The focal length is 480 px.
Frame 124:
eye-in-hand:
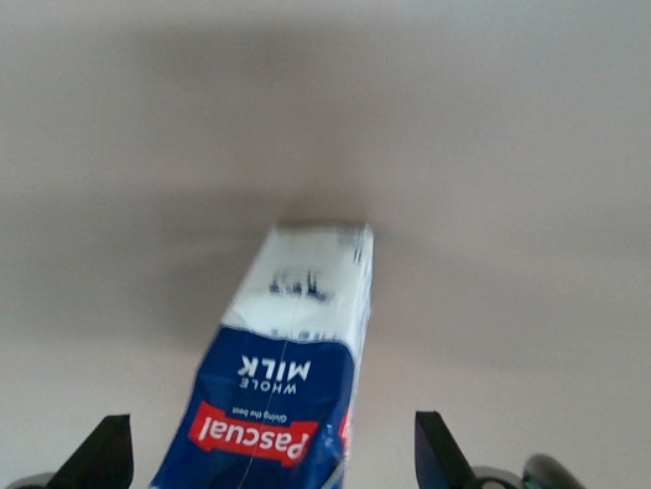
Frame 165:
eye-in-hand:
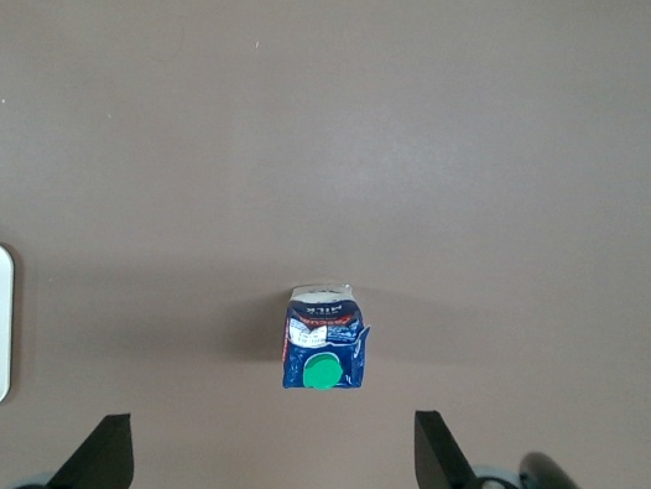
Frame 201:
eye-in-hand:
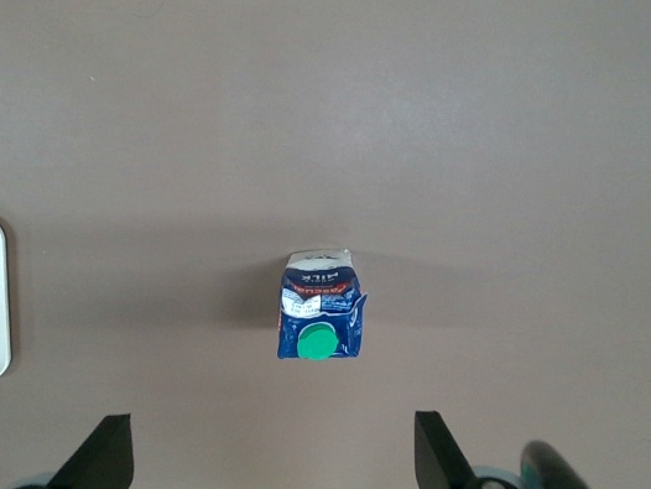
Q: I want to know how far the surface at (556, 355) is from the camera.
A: Estimated at 61.5 cm.
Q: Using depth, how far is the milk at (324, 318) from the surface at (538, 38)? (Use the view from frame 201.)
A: That's roughly 41.0 cm.
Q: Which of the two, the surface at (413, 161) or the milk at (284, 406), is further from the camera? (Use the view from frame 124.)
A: The surface at (413, 161) is further away.
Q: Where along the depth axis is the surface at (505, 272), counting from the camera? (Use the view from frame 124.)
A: 33.7 cm.
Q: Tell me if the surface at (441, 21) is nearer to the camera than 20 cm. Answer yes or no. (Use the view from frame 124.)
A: No
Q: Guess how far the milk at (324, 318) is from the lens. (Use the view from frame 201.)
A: It's 40.4 cm away.
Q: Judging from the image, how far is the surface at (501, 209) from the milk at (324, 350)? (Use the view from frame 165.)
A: Close to 32.0 cm.
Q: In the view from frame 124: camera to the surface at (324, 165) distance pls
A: About 31.4 cm from the camera.
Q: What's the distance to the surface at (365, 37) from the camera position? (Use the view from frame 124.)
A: 27.7 cm or so.
